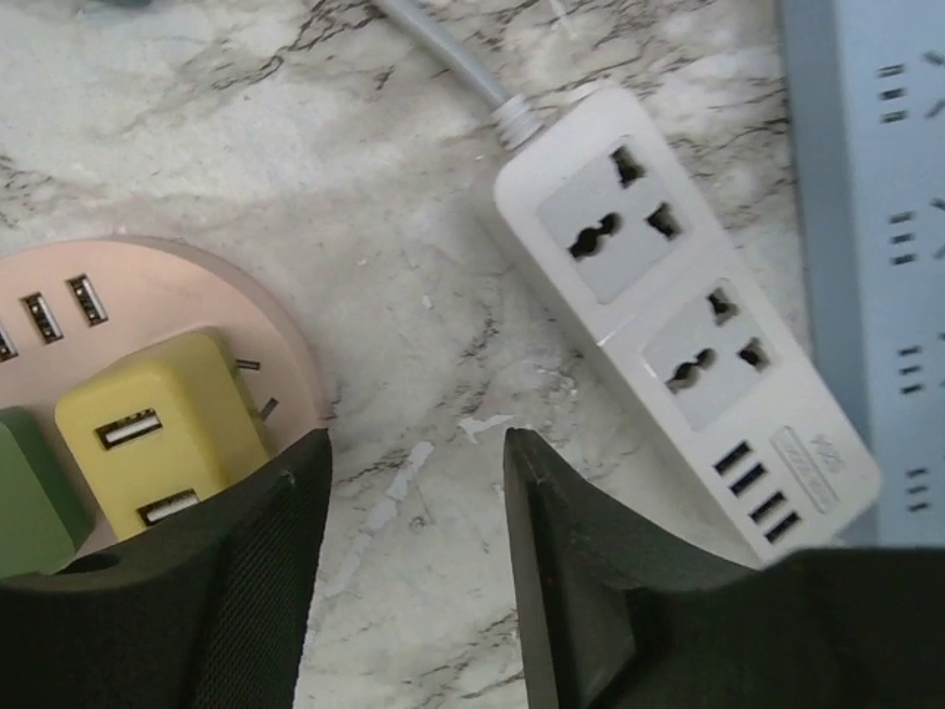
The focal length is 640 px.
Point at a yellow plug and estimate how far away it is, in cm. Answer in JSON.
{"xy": [158, 421], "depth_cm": 12.5}
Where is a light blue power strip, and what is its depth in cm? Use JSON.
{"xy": [883, 73], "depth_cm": 18.1}
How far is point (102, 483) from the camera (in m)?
0.125
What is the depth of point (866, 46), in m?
0.179
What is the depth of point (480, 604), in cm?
22.5
